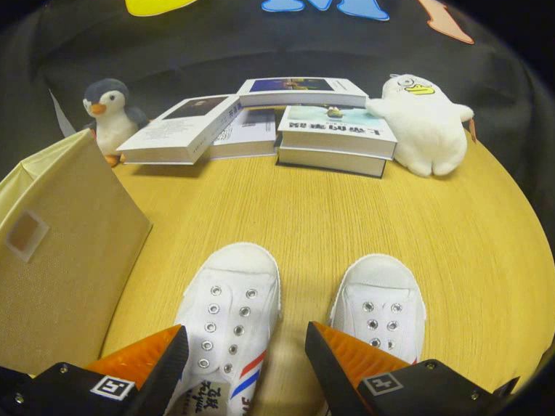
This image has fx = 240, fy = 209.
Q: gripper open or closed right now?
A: Open
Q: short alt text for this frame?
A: Shoes, books and plush toys on table
Q: Next: depth of the penguin toy at (110, 115) minus depth of the storage box at (49, 271). (Unit: inches)
A: Approximately 9.6 inches.
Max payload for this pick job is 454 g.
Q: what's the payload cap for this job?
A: The payload cap is 454 g.
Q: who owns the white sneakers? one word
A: Unknown
